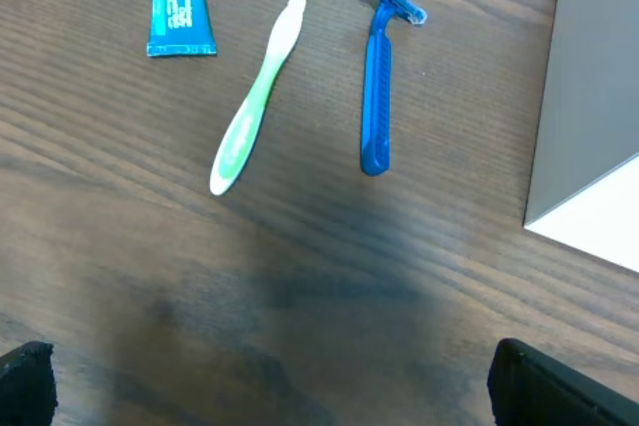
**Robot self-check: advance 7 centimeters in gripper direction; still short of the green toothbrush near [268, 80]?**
Yes

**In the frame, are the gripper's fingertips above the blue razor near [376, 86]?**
No.

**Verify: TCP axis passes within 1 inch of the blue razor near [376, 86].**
No

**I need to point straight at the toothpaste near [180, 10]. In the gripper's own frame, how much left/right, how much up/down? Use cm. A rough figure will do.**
The gripper should go 4 centimeters left and 6 centimeters up.

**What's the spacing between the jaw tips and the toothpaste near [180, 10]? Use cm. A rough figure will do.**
Approximately 20 centimeters.

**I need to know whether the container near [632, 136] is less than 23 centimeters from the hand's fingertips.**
Yes

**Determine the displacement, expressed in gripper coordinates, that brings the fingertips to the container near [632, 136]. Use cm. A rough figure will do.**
The TCP reaches the container near [632, 136] after a tool-frame translation of 13 centimeters right, 3 centimeters up and 8 centimeters forward.

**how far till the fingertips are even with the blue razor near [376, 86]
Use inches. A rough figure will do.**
It's 7 inches.

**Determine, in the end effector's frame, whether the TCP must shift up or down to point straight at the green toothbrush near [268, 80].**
Shift up.

